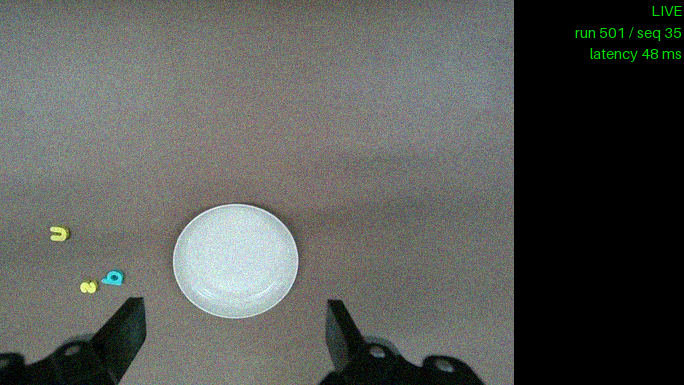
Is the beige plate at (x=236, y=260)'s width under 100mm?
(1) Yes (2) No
2
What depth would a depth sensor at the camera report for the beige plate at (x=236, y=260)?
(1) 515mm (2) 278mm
1
